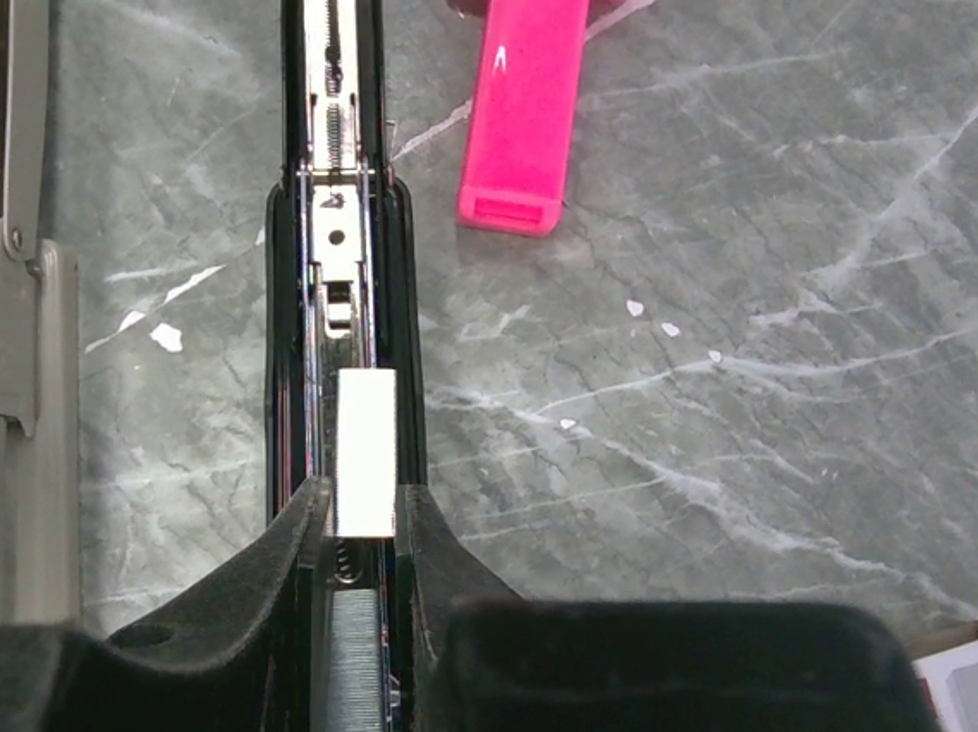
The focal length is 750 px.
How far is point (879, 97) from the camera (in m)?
0.200
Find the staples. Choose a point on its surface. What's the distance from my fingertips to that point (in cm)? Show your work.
Where the fingertips would meet: pixel (371, 501), depth ≈ 14.9 cm
Staples: pixel (363, 456), depth ≈ 14.7 cm
Forward = object depth − fingertip depth = 14.7 − 14.9 = -0.2 cm
Right of the fingertips ≈ -0.2 cm
Down from the fingertips ≈ -0.9 cm
Total distance = √(forward² + right² + down²) = √((-0.2)² + (-0.2)² + (-0.9)²) = 0.9 cm
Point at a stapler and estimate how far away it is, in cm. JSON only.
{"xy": [336, 222], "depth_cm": 16.8}
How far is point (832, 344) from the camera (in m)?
0.193
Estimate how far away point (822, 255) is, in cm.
19.6
